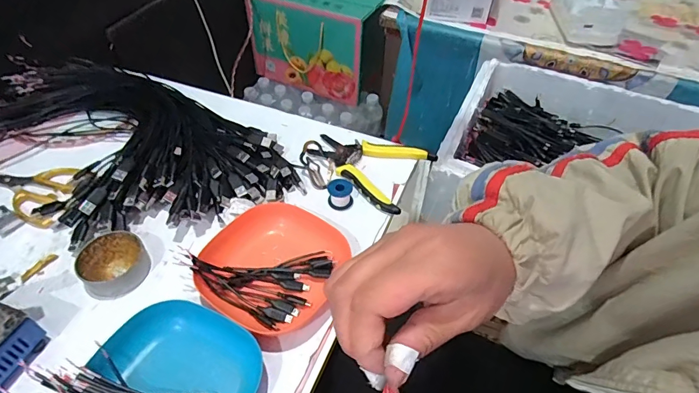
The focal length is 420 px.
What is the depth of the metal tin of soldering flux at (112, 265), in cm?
44.3
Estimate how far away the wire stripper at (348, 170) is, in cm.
56.2
